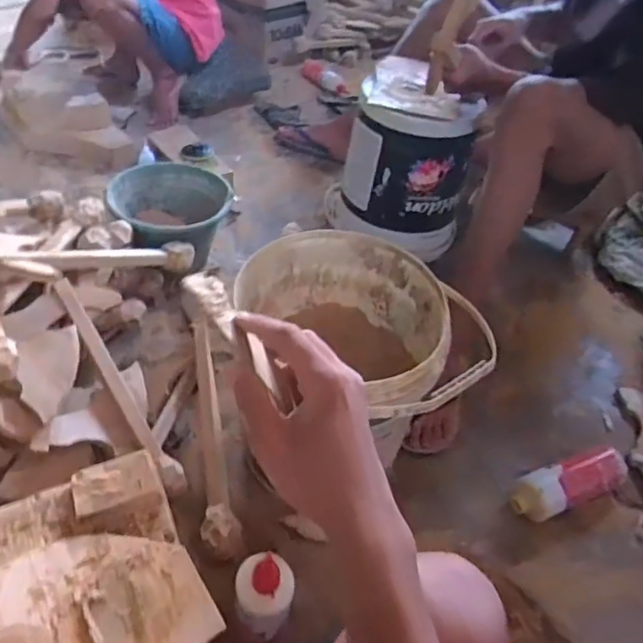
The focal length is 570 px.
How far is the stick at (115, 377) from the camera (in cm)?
91.2
